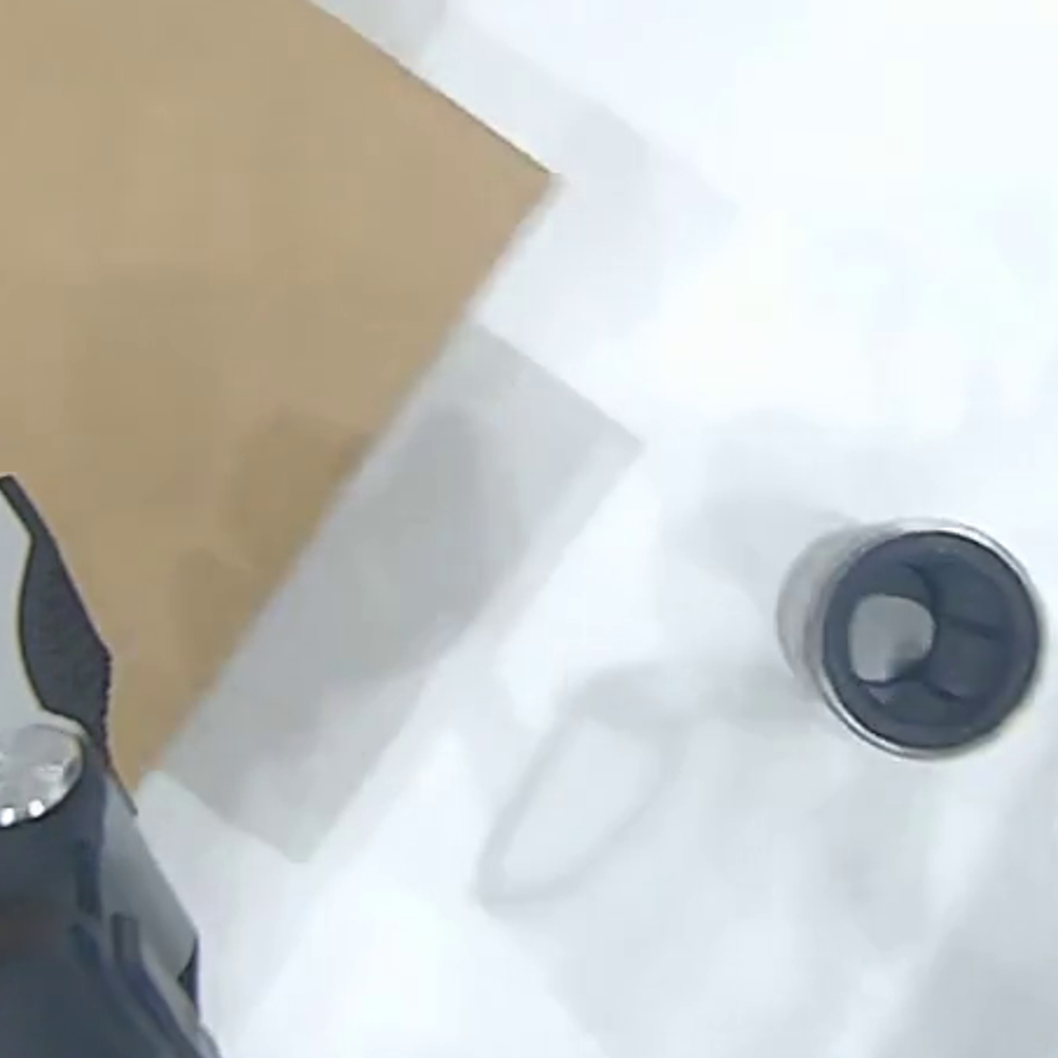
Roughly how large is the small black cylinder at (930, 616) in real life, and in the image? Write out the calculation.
Actual span ≈ 4.9 cm
Edge pixels: (836, 711), (997, 549)
Span in pixels = √((997 - 836)² + (711 - 549)²) = 228 px
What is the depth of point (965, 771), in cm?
30.4
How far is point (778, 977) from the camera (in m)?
0.301
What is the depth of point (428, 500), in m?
0.322
